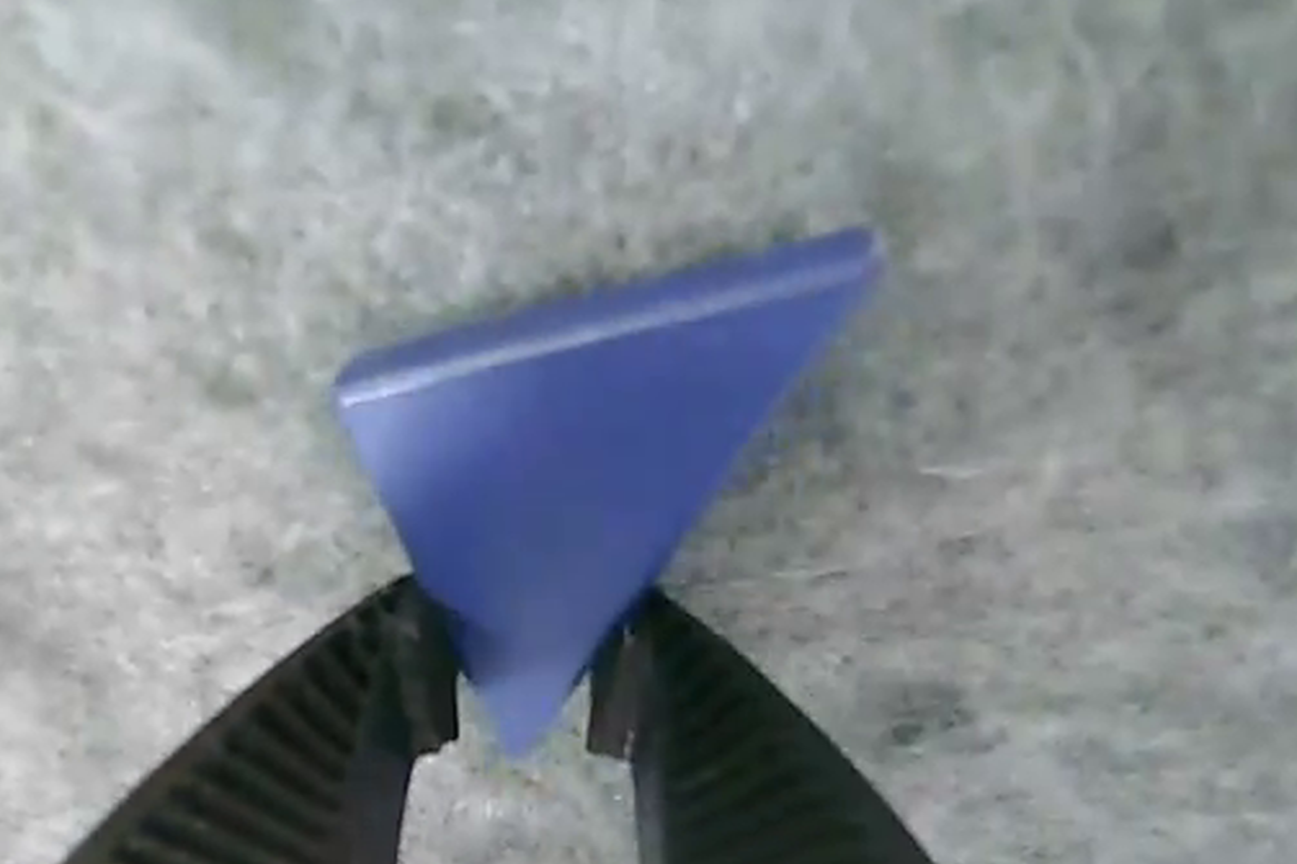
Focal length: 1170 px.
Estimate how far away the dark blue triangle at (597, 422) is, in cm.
10.4
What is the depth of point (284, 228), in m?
0.100
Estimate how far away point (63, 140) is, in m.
0.097
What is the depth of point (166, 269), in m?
0.103
